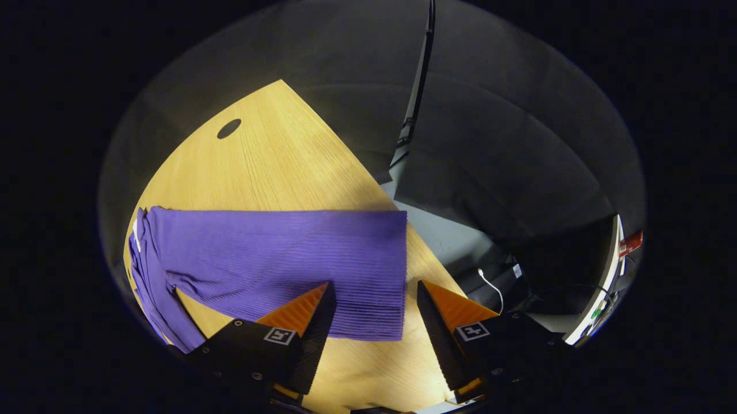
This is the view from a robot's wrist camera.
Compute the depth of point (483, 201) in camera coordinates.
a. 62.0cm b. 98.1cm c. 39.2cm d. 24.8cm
a
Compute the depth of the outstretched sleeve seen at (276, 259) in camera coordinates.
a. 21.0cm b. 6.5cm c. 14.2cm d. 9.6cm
c
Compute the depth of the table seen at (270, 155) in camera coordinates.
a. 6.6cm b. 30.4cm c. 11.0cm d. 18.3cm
d
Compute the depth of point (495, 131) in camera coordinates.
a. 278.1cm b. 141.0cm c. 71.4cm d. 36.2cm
d
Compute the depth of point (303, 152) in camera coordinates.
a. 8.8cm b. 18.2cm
b
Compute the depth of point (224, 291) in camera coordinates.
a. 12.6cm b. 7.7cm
a
